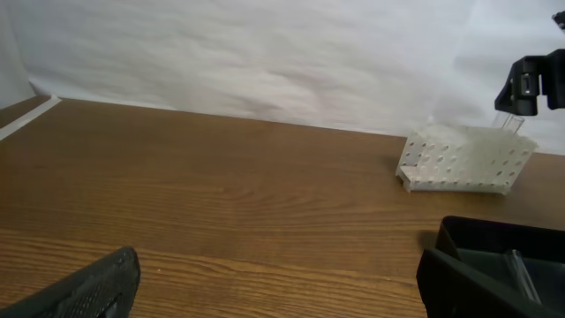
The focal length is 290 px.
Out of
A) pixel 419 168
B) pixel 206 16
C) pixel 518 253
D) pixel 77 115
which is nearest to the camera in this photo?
pixel 518 253

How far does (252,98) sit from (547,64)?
18.40 inches

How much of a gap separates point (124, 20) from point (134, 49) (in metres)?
0.054

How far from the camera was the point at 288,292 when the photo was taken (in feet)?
0.925

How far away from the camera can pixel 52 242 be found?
306 mm

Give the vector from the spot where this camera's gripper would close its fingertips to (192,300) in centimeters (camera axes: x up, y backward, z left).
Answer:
(-9.6, -16.9, 7.8)

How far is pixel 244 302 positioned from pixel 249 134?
36.1 cm

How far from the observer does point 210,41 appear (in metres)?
0.567

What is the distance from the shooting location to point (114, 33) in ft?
1.880

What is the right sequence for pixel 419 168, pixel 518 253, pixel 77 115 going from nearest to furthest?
pixel 518 253 < pixel 419 168 < pixel 77 115

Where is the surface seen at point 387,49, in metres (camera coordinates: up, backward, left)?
(0.213, -0.552, -0.215)

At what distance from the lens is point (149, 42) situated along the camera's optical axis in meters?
0.577

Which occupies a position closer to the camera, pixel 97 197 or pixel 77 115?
pixel 97 197

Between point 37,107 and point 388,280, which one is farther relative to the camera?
point 37,107

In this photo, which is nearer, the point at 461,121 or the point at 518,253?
the point at 518,253

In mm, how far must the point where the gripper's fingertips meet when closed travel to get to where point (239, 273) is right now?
219

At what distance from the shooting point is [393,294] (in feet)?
0.955

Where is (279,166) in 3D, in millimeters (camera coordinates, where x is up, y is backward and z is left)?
(-11, -483, -5)

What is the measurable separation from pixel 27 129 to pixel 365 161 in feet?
2.022

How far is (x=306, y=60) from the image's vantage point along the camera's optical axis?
1.879 ft

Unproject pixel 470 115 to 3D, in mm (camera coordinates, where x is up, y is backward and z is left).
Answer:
(94, -601, -411)

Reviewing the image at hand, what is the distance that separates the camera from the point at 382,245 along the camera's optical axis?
1.146ft

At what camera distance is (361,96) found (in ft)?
1.974

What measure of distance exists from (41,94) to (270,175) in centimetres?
59.3

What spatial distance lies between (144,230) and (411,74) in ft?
1.808

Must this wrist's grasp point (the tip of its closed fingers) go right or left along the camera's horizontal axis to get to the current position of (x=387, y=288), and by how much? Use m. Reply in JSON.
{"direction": "right", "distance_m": 0.116}

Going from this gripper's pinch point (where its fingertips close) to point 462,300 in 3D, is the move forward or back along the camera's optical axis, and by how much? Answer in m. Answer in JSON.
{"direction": "back", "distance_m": 0.026}
